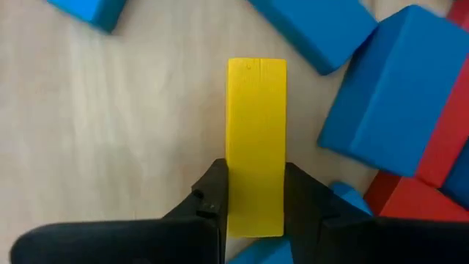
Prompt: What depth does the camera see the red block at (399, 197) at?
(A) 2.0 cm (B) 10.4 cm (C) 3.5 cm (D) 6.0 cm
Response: B

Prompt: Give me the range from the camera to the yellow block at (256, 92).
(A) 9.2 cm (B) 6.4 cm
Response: A

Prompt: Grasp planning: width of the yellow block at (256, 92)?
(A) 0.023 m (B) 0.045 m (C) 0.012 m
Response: A

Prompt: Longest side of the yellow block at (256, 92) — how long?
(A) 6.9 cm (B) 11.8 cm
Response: A

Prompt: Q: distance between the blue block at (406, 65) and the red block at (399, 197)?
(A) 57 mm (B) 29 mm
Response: A

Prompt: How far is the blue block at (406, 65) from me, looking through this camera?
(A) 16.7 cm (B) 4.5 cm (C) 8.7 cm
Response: C

